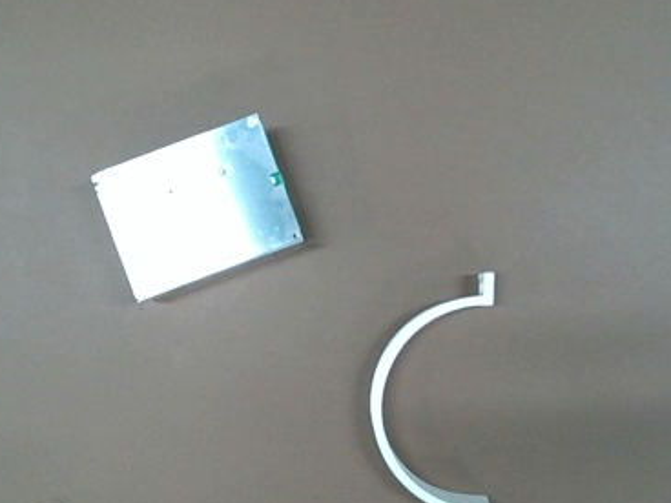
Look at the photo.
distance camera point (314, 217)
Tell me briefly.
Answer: Depth: 55.0 centimetres.
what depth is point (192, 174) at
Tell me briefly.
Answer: 51.4 centimetres.
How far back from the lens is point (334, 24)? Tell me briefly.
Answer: About 55.7 centimetres.
